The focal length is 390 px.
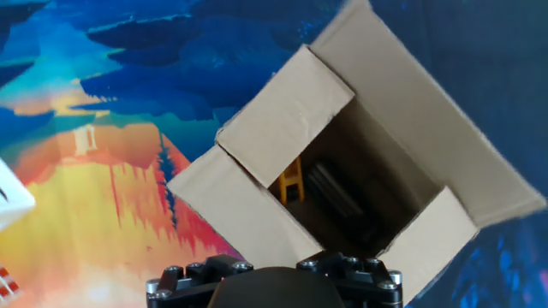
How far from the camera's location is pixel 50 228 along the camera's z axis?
426 millimetres

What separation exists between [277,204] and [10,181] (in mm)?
313

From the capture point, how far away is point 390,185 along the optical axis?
0.44m

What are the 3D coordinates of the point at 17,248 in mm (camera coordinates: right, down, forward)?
(-284, 97, 422)

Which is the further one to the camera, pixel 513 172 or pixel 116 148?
pixel 116 148

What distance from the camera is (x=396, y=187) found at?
41.9cm

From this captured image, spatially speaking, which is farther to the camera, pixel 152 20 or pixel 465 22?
pixel 465 22

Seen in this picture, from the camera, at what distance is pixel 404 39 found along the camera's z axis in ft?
1.53

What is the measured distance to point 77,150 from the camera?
0.43 meters

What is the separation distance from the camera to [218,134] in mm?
301

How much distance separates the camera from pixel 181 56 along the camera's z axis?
0.44 meters

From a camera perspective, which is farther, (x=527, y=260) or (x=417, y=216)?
(x=527, y=260)

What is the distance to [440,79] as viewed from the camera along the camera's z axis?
472mm

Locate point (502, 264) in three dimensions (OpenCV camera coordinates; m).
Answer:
(0.278, 0.130, 0.480)

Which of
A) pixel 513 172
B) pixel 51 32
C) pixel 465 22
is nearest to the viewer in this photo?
pixel 513 172

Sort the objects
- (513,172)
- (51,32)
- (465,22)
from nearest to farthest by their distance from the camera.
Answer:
(513,172)
(51,32)
(465,22)

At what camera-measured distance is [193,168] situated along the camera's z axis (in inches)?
11.19

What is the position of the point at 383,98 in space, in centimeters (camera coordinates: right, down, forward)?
(8.0, -4.6, 29.5)

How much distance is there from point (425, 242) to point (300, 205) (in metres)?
0.16

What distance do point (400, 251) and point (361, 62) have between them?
14.8cm

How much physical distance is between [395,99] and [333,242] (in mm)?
212

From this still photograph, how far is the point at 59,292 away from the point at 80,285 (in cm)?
2.3

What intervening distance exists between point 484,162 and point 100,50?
397mm
